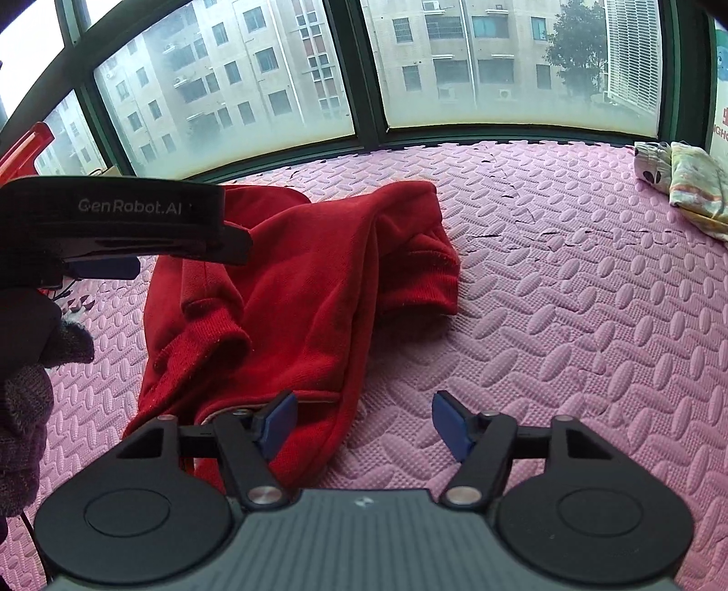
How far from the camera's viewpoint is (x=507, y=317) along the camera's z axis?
0.718 ft

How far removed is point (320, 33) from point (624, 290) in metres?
0.57

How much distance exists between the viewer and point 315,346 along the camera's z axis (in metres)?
0.19

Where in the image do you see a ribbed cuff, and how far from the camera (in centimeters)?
(214, 337), 16.5 centimeters

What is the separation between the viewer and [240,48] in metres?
0.44

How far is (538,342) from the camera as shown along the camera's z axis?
19.8cm

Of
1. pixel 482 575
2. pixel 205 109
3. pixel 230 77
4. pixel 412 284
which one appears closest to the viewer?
pixel 482 575

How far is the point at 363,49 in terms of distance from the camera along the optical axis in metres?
0.42

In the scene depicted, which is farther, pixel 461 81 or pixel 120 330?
pixel 461 81

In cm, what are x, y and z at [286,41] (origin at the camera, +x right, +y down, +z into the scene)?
(-13.2, -47.1, 42.9)

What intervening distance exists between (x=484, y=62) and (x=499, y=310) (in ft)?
1.54

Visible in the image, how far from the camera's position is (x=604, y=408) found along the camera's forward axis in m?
0.15

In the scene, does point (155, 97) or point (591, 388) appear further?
point (155, 97)

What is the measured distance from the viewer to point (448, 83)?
0.46m

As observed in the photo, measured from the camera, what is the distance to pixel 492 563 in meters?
0.04

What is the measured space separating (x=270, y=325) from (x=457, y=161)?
0.35 meters

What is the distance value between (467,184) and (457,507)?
379mm

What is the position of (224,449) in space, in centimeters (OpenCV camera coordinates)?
(-3.3, 3.2, 7.1)
